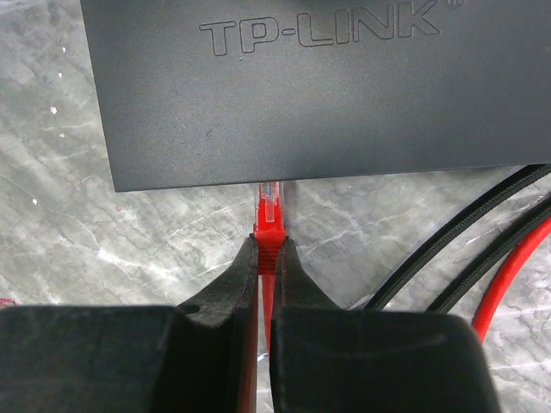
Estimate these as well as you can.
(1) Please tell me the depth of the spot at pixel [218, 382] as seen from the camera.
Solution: around 57 mm
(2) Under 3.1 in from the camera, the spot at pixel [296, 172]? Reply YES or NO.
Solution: NO
